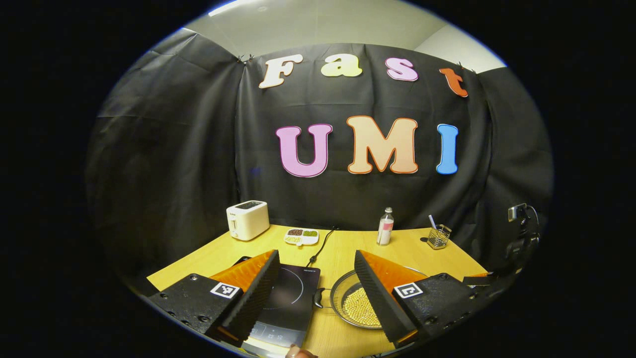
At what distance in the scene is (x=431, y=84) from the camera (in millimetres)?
527

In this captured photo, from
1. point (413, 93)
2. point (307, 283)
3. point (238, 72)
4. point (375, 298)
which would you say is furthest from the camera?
point (238, 72)

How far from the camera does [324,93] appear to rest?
68.9 centimetres

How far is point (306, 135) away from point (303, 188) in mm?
304

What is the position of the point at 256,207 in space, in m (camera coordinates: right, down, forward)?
(-0.290, 0.130, 0.694)

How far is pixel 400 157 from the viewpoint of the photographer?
66.4cm

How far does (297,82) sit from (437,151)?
0.837 meters

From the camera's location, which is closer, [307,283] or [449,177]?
[307,283]

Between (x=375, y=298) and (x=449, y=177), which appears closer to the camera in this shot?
(x=375, y=298)

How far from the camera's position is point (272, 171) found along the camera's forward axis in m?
0.844

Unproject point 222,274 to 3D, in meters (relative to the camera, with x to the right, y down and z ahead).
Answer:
(-0.072, 0.078, 0.083)

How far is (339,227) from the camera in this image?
81.1 cm

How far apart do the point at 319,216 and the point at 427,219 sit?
60.3cm

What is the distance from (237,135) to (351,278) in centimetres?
98.0

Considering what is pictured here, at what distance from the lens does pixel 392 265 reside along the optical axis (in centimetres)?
10.8

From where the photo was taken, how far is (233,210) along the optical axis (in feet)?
1.995

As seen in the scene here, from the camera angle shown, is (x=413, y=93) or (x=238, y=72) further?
(x=238, y=72)

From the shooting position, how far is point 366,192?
0.740 meters

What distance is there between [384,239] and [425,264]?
22.5cm

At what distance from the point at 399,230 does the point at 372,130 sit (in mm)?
598

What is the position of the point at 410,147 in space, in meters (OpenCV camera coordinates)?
(0.426, -0.183, 0.643)

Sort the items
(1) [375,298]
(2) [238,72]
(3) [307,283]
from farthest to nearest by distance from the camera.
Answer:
1. (2) [238,72]
2. (3) [307,283]
3. (1) [375,298]

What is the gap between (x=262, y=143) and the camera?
2.724ft
